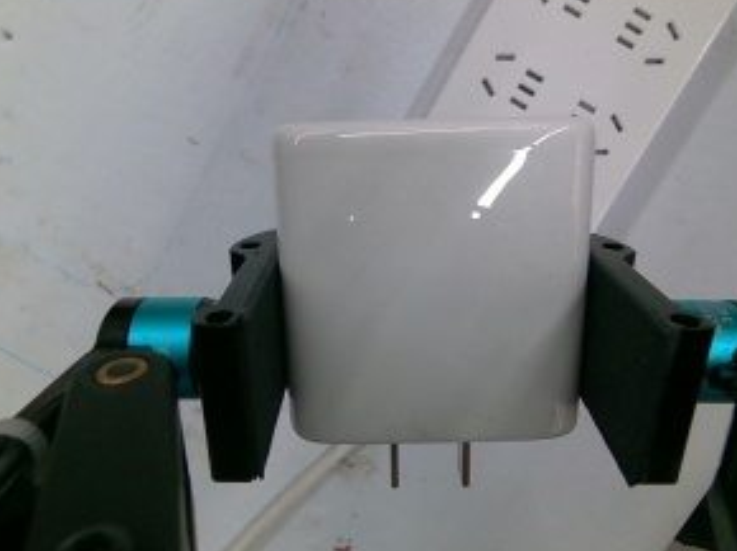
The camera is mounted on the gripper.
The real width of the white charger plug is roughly 0.049 m.
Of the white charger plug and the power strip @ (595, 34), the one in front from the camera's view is the white charger plug.
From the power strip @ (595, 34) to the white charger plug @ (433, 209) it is 0.180 m.
